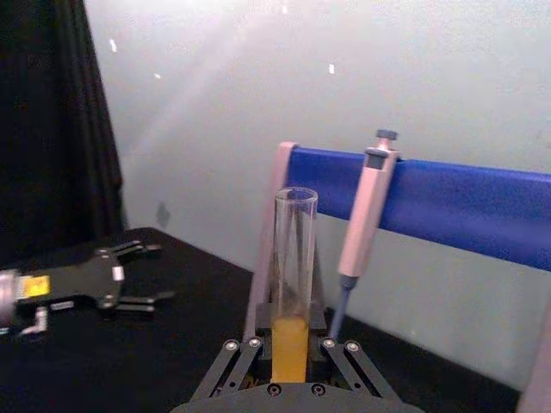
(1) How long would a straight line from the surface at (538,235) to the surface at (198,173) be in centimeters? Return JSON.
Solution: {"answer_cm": 59.7}
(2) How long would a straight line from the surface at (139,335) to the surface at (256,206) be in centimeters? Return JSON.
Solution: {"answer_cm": 28.3}
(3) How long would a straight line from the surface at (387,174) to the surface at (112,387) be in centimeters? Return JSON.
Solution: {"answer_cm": 38.8}
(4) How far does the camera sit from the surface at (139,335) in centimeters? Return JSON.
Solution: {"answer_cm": 48.2}
